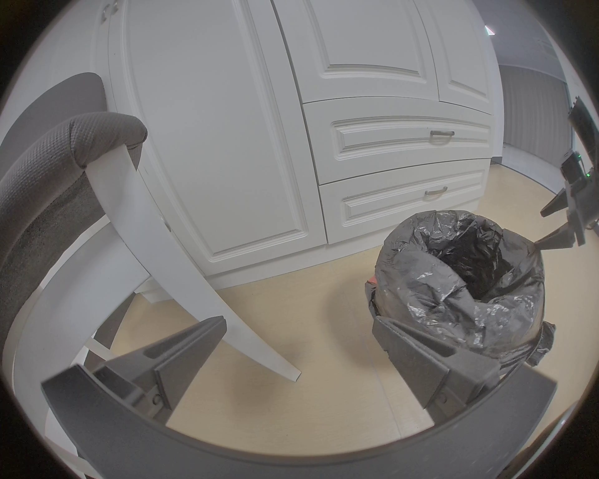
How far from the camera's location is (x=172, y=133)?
0.246 meters

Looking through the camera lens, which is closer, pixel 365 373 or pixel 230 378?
pixel 365 373

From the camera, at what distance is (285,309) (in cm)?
42.1

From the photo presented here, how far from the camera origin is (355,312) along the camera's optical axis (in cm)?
37.0

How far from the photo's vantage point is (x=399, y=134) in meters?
0.318

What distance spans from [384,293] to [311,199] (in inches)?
11.46

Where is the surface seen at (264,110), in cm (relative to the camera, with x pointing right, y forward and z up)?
(-6.9, 26.2, 25.5)

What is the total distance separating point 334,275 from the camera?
476 millimetres

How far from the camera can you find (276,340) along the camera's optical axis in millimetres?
355

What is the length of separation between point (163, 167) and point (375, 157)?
49.9 centimetres

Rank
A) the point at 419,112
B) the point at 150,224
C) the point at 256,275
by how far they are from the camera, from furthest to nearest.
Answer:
the point at 256,275 > the point at 419,112 > the point at 150,224

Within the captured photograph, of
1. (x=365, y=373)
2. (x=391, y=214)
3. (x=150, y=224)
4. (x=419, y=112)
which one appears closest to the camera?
(x=150, y=224)

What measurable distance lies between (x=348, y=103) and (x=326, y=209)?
0.836 feet

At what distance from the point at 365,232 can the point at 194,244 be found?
50.2cm

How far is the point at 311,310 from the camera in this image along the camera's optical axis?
1.323ft

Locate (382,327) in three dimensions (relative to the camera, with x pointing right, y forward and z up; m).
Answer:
(0.047, 0.078, -0.049)

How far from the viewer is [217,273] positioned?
0.470 m

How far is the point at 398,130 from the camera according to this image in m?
0.311

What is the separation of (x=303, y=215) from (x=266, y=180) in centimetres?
12.7

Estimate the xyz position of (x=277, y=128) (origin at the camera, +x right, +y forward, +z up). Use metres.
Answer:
(-0.044, 0.287, 0.226)

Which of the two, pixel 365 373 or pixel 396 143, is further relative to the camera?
pixel 396 143

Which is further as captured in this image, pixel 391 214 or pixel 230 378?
pixel 391 214

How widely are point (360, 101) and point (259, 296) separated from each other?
574 mm
